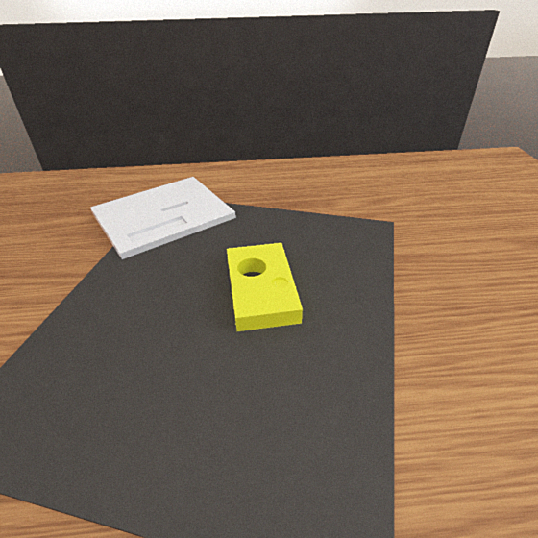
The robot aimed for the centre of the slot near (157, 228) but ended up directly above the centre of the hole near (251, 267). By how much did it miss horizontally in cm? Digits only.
14.5
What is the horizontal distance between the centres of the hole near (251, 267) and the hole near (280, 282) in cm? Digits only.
3.6
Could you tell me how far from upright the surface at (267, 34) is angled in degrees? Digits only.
0
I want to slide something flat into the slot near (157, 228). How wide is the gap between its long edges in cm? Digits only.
2.0
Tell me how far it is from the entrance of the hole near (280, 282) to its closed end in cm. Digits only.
0.3
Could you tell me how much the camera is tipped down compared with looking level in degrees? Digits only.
40
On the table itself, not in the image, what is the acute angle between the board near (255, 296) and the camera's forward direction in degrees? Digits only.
8
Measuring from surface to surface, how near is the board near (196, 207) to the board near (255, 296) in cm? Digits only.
7.3
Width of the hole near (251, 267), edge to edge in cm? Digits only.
3.0
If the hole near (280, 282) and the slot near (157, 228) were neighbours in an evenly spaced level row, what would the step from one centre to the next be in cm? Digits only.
18.1
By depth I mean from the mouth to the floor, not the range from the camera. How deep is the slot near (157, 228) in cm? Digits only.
0.5
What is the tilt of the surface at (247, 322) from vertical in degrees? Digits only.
0
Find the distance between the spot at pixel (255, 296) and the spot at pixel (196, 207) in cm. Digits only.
19.3
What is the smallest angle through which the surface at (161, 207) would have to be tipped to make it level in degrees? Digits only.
3
